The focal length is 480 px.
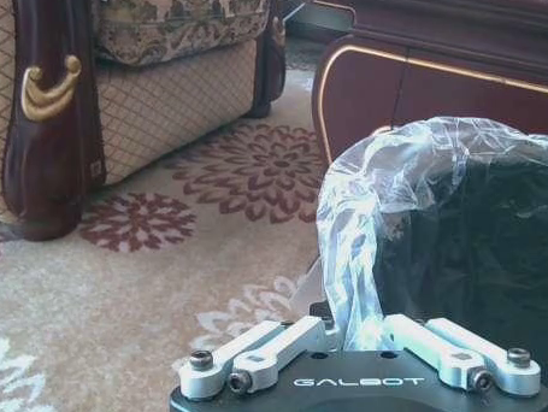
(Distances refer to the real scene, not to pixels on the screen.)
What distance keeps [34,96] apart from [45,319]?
32.3cm

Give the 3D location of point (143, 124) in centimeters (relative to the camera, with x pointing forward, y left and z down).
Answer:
(98.8, 26.1, -16.5)

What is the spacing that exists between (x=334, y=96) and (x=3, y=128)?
48.8 centimetres

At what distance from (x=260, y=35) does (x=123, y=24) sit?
581mm

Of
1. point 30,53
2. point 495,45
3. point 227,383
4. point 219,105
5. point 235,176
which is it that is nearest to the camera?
point 227,383

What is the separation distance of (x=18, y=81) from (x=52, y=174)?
15.1 centimetres

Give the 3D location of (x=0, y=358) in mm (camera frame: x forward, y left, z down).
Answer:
(637, 347, 194)

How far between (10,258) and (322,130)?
0.549 m

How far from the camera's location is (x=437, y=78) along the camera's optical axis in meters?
0.562

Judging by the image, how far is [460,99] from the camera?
56.2cm

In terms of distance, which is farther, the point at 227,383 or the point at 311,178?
the point at 311,178

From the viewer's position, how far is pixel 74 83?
30.36 inches

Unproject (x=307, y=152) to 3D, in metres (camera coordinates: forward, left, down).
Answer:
(1.304, -0.095, -0.148)

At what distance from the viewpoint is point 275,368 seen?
149 millimetres

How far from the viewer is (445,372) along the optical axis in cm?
14.1

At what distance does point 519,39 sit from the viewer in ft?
1.638

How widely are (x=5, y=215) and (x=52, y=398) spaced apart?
33.4 cm

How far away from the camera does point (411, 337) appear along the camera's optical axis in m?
0.164

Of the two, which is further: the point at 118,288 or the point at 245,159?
the point at 245,159

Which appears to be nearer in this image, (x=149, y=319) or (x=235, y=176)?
(x=149, y=319)

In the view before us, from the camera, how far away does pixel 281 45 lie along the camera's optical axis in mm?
1424

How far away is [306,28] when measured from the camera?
8.626 feet

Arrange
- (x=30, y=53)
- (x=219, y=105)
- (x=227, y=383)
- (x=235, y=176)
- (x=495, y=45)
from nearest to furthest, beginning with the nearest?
(x=227, y=383)
(x=495, y=45)
(x=30, y=53)
(x=235, y=176)
(x=219, y=105)
